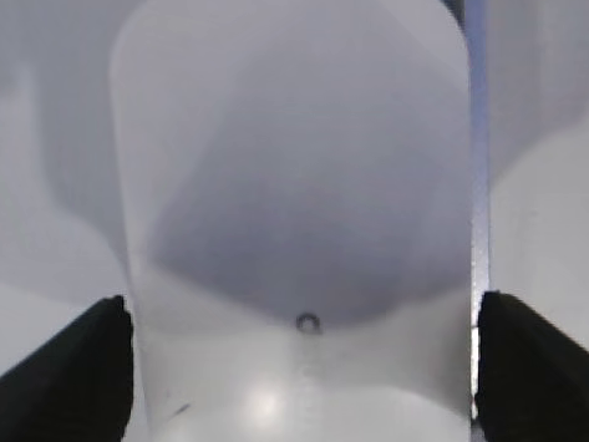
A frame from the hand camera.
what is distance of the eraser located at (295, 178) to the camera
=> 0.112 metres
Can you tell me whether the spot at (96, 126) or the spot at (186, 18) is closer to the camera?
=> the spot at (186, 18)
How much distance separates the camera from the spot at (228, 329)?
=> 0.117 metres
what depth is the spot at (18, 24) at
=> 0.133 metres
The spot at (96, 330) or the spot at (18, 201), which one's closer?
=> the spot at (96, 330)
